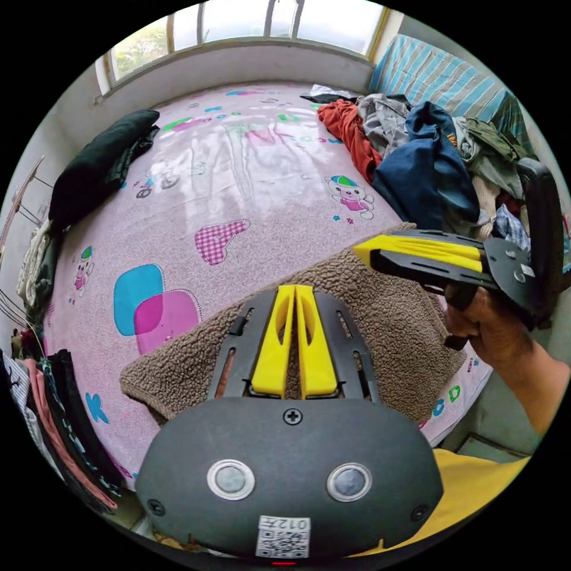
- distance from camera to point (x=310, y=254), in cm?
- 28.8 centimeters.
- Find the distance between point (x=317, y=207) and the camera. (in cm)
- 32.0 centimeters.
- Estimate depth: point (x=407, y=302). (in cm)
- 22.8 centimeters.
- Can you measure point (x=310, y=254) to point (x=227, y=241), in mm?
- 149 millimeters.
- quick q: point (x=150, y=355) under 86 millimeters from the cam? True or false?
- False.
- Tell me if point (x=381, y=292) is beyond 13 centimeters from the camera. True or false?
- True.
